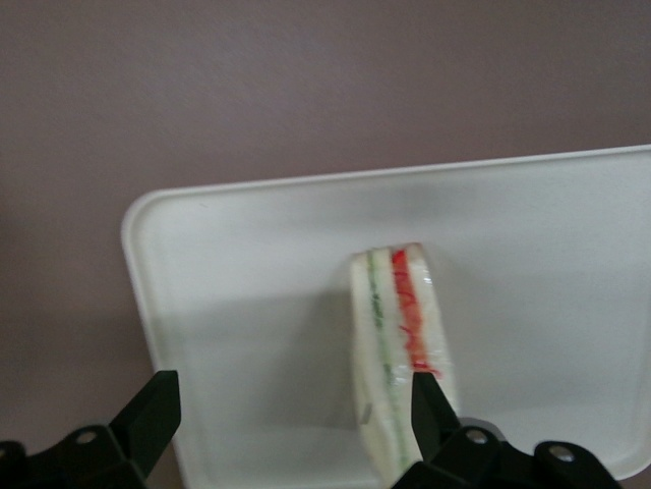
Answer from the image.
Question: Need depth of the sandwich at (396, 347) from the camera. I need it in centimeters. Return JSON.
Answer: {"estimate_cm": 24}

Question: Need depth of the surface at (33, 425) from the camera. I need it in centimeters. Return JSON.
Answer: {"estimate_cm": 31}

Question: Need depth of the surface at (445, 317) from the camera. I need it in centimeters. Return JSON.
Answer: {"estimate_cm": 28}

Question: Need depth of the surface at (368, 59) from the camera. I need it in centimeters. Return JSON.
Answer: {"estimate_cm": 24}

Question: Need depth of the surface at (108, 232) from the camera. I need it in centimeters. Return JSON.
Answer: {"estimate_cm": 27}

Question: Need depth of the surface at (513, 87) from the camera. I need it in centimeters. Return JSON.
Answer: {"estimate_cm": 24}

